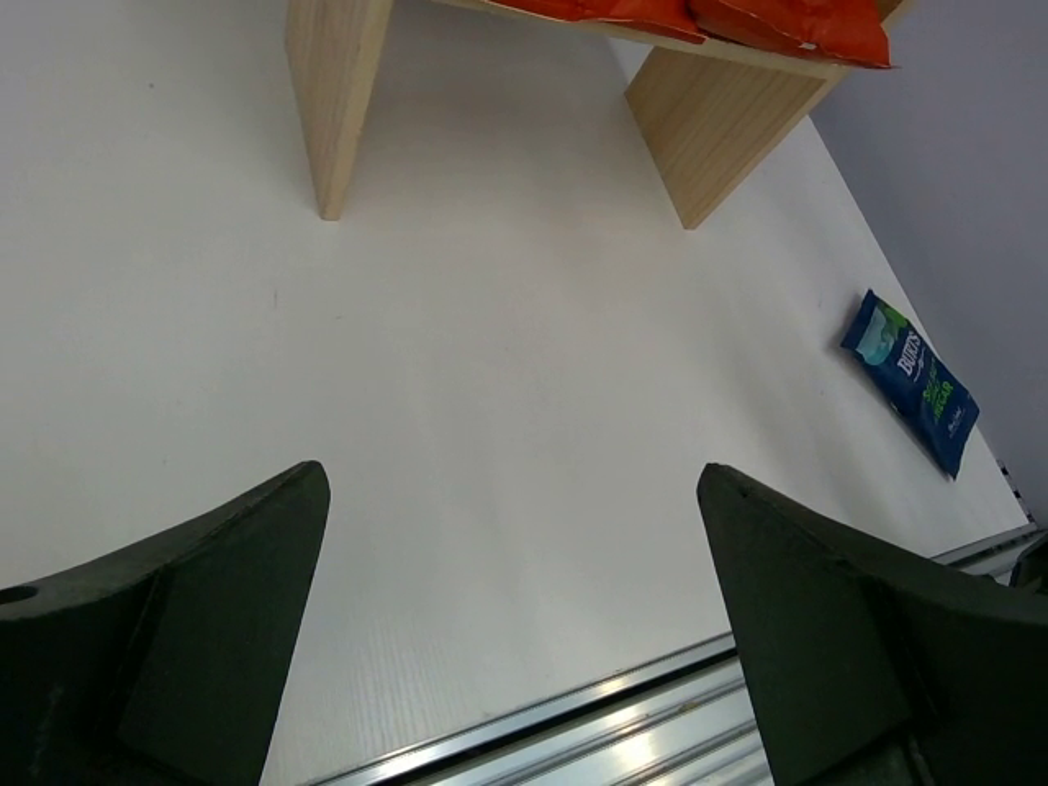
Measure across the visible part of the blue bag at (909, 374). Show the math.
Actual span ≈ 18.9 cm
Endpoints: (859, 312), (965, 443)
Span in pixels = √((965 − 859)² + (443 − 312)²) = 169 px
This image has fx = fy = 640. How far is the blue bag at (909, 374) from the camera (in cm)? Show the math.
Depth = focal length × actual span ÷ span in pixels = 640 × 18.9 ÷ 169 = 71.6 cm
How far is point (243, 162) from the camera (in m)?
0.505
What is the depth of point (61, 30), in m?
0.489
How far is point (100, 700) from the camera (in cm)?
6.9
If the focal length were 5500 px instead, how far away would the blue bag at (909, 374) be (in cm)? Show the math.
Depth = focal length × actual span ÷ span in pixels = 5500 × 18.9 ÷ 169 = 615.1 cm
